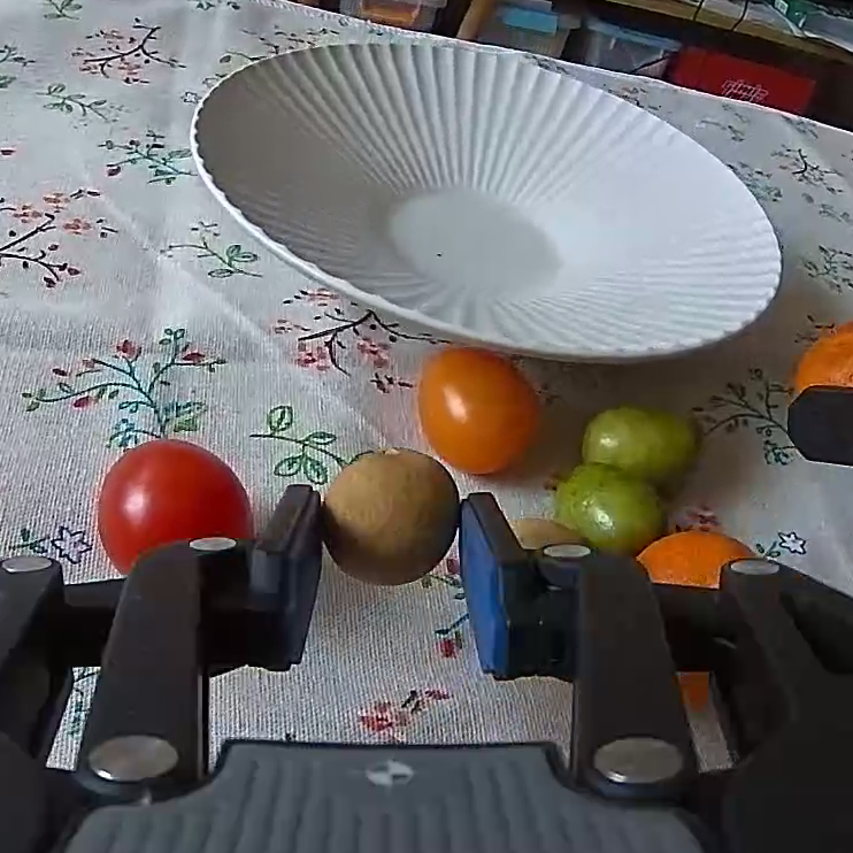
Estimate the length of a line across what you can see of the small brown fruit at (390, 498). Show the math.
True span: about 2.3 cm
Edges: (385, 448), (400, 583)
Span in the image = sqrt((400 - 385)^2 + (583 - 448)^2) = 136 px
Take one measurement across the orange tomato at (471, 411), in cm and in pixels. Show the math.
True span: about 3.4 cm
Edges: (415, 405), (540, 420)
Span in the image = sqrt((540 - 415)^2 + (420 - 405)^2) = 126 px
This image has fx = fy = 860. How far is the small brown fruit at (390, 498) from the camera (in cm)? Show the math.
Depth = focal length * true span / span in the image = 860 * 2.3 / 136 = 14.5 cm
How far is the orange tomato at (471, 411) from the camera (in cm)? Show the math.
Depth = focal length * true span / span in the image = 860 * 3.4 / 126 = 23.2 cm
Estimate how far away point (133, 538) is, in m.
0.16
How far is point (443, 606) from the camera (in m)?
0.19
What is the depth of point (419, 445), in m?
0.23
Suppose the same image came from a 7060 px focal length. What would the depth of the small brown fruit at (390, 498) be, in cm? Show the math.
Depth = focal length * true span / span in the image = 7060 * 2.3 / 136 = 119.4 cm
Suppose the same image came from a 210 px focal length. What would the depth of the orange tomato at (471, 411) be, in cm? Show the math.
Depth = focal length * true span / span in the image = 210 * 3.4 / 126 = 5.7 cm
